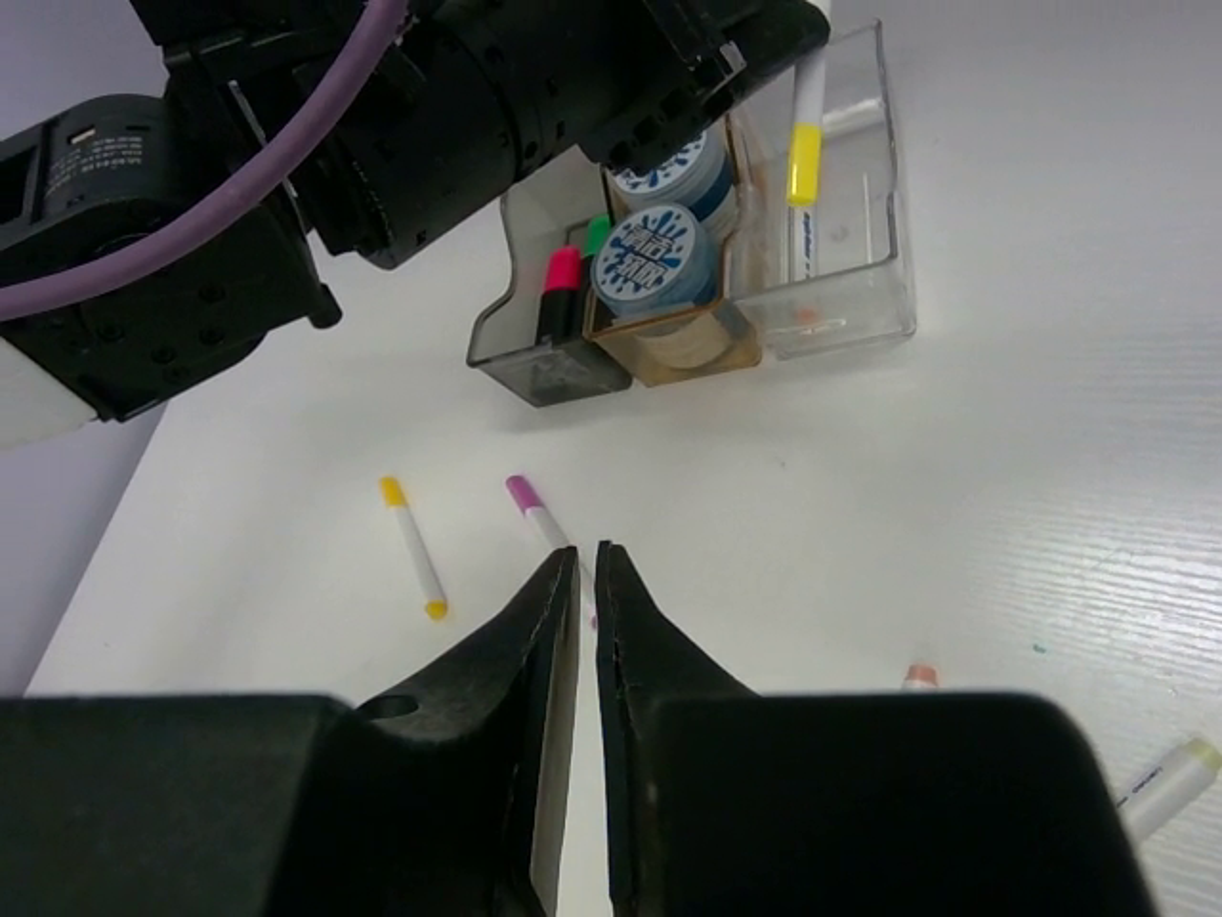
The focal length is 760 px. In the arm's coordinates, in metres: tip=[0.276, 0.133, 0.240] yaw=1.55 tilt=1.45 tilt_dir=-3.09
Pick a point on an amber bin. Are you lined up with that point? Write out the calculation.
Amber bin: at (676, 354)
Spot straight below the gripper: (873, 747)
Error right in the image ≈ -0.058 m
Error up in the image ≈ 0.203 m
Image right, in the arm's axes = (cos(yaw), sin(yaw)) = (cos(1.55), sin(1.55)) = (0.021, 1.000)
Image up, in the arm's axes = (-sin(yaw), cos(yaw)) = (-1.000, 0.021)
Move = error right × image right + error up × image up = -0.058 × (0.021, 1.000) + 0.203 × (-1.000, 0.021) = (-0.204, -0.054) m
New position = tip + move = (0.276, 0.133) + (-0.204, -0.054) = (0.072, 0.079) m
Length of the move = √((-0.204)² + (-0.054)²) = 0.211 m
Lined up (within 0.02 m)? 0.211 ≥ 0.02, so no
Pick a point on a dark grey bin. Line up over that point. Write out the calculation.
Dark grey bin: at (556, 371)
Spot straight below the gripper: (873, 747)
Error right in the image ≈ -0.132 m
Error up in the image ≈ 0.215 m
Image right, in the arm's axes = (cos(yaw), sin(yaw)) = (cos(1.55), sin(1.55)) = (0.021, 1.000)
Image up, in the arm's axes = (-sin(yaw), cos(yaw)) = (-1.000, 0.021)
Move = error right × image right + error up × image up = -0.132 × (0.021, 1.000) + 0.215 × (-1.000, 0.021) = (-0.218, -0.127) m
New position = tip + move = (0.276, 0.133) + (-0.218, -0.127) = (0.058, 0.006) m
Length of the move = √((-0.218)² + (-0.127)²) = 0.252 m
Lined up to begin with (within 0.02 m)? 0.252 ≥ 0.02, so no
